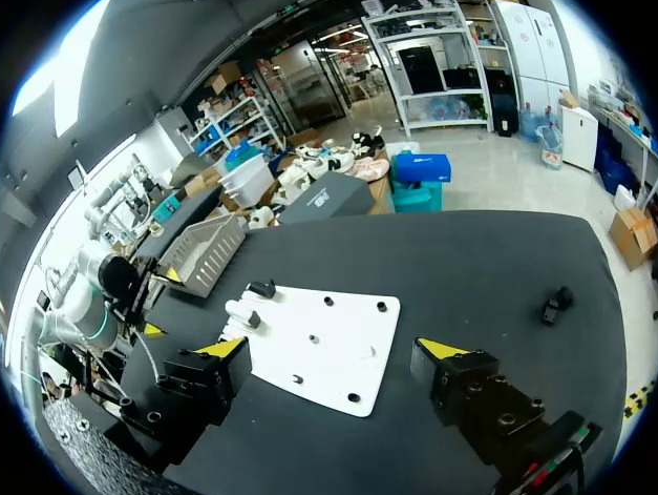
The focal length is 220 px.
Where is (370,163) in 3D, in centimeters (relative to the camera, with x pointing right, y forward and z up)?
(20.4, 102.0, 41.4)

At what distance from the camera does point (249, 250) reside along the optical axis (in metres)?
0.55

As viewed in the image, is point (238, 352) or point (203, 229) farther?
point (203, 229)

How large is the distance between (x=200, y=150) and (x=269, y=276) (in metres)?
5.01

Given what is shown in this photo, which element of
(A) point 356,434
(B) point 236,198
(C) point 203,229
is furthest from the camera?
(B) point 236,198

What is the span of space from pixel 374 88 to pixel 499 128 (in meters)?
3.83

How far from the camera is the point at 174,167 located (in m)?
3.79

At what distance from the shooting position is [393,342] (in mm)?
246

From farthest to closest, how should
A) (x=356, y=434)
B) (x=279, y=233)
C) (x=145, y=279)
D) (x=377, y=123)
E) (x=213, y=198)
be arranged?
(x=377, y=123) → (x=213, y=198) → (x=279, y=233) → (x=145, y=279) → (x=356, y=434)

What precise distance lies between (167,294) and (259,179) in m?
1.43

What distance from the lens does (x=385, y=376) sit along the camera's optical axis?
218 mm

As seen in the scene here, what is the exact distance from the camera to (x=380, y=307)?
272 millimetres

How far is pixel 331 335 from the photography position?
10.96 inches

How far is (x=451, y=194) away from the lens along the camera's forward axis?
5.032 feet

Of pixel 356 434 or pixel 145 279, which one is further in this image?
pixel 145 279

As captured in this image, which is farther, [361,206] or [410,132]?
[410,132]

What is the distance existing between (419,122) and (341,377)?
317.9 cm

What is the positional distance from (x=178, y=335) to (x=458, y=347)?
57.4cm

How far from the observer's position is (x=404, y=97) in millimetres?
2260

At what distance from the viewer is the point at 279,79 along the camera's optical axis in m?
2.92

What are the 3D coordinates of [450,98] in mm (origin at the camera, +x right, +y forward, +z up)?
(1543, 2053, 1951)

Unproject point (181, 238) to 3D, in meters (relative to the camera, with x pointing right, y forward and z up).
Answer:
(-0.559, 0.703, 0.043)

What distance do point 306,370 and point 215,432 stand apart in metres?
0.20
